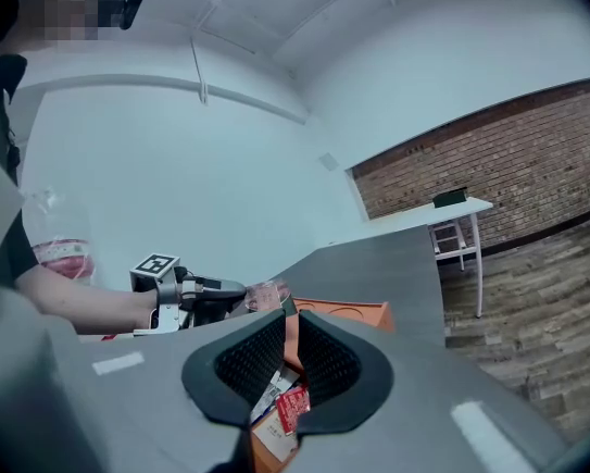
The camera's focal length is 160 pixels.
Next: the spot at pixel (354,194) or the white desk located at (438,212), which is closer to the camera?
The white desk located at (438,212)
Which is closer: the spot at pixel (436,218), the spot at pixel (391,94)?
The spot at pixel (436,218)
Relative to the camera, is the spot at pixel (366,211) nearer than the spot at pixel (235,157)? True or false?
False
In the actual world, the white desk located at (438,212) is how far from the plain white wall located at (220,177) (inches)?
53in
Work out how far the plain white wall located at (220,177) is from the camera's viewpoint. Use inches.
33in
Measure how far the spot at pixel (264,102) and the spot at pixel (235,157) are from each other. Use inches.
28in
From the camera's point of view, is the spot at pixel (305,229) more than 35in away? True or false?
True
